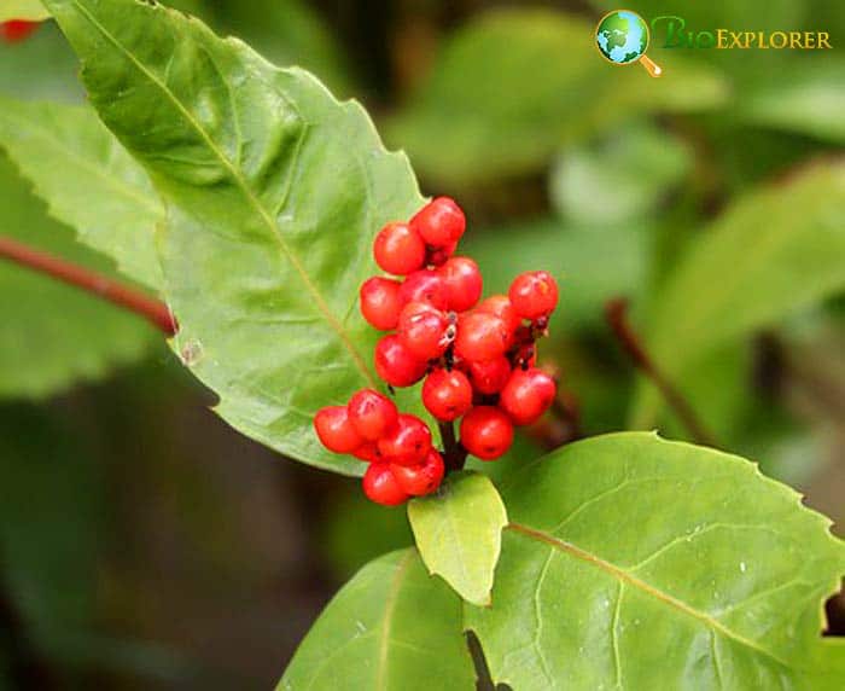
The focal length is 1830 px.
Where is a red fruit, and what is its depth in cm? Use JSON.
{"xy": [425, 331], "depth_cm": 21.9}
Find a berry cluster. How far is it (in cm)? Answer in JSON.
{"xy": [444, 356], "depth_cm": 22.3}
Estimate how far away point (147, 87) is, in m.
0.222
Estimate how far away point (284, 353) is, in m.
0.233
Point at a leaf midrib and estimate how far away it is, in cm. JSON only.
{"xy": [642, 586], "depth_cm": 22.0}
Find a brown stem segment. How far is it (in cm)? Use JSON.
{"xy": [653, 371], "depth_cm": 28.9}
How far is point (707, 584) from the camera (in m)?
0.218
